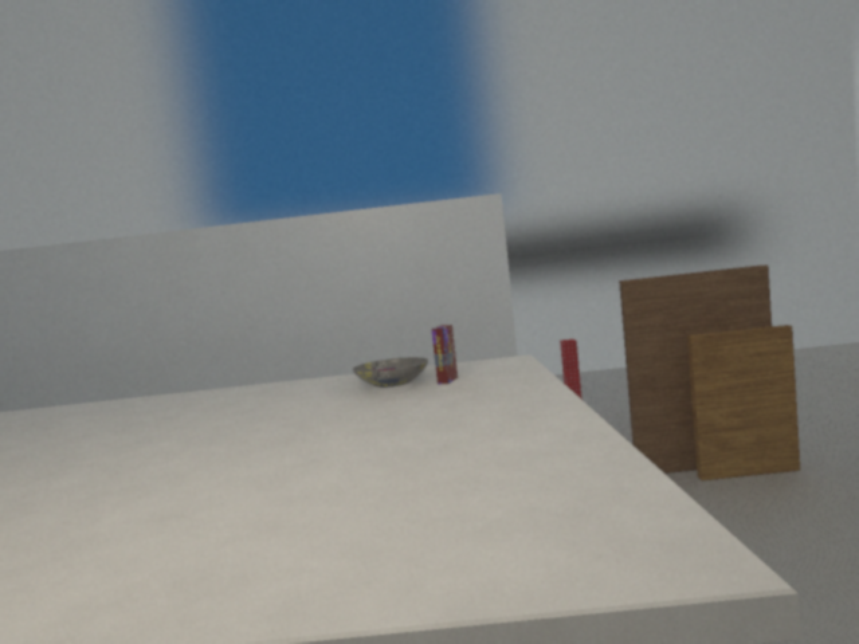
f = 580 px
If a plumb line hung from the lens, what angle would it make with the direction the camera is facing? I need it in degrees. 85
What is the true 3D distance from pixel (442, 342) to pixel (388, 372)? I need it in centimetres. 10
